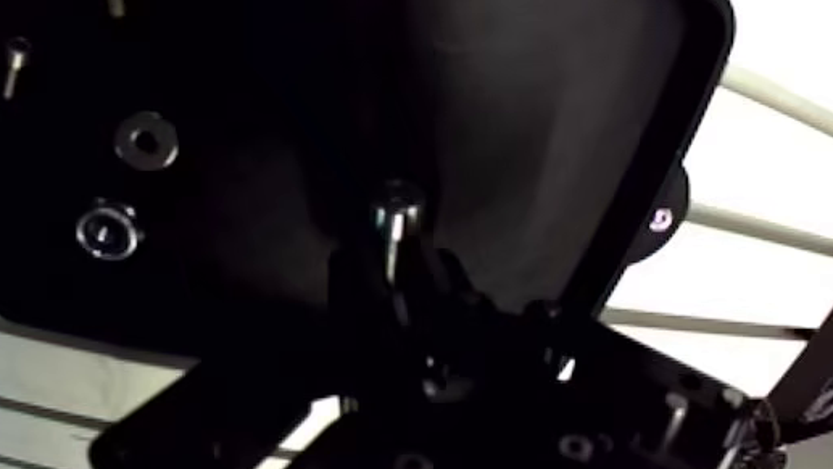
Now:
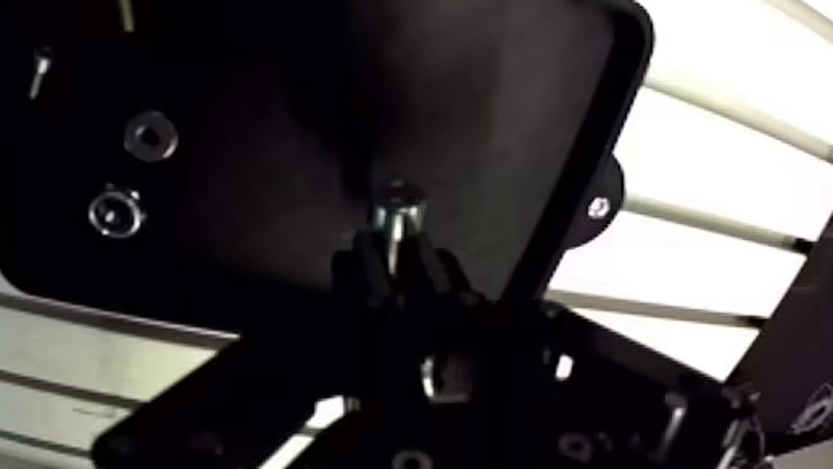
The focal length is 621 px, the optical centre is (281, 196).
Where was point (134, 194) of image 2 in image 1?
[129, 210]
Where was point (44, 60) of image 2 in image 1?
[18, 54]
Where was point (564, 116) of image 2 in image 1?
[630, 117]
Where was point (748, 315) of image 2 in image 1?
[796, 326]
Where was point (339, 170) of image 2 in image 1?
[371, 180]
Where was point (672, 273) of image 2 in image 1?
[729, 287]
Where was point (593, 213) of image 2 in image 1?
[655, 226]
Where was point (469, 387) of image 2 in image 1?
on the gripper
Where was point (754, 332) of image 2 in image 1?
[802, 344]
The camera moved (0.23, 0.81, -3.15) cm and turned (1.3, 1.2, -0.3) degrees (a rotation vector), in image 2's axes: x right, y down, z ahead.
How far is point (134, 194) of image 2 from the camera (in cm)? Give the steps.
Same point in image 1: (129, 210)
Lens distortion: small
Without the rotation = (129, 210) rotated by (-1.3, -1.2, 0.3) degrees = (115, 223)
Parallax in y = 223 − 194 = 29 px
Pixels from centre = 223 − 196 = 27 px
Depth = (focal length × move down − pixels from centre × move ahead) ÷ parallax = (621 × 0.81 − 27 × (-3.15)) ÷ 29 = (503.01 − (-85.05)) ÷ 29 = 588.06 ÷ 29 = 20.3 cm
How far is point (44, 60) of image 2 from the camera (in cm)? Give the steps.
Same point in image 1: (18, 54)
Lens distortion: too large to triangulate
Depth ≈ 17.9 cm
